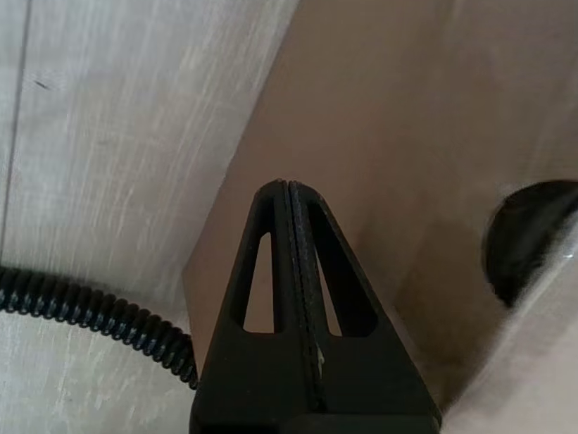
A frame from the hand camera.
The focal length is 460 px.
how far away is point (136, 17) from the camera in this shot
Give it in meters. About 0.174m
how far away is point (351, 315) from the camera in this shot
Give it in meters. About 0.097m
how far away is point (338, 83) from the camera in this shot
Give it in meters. About 0.157m
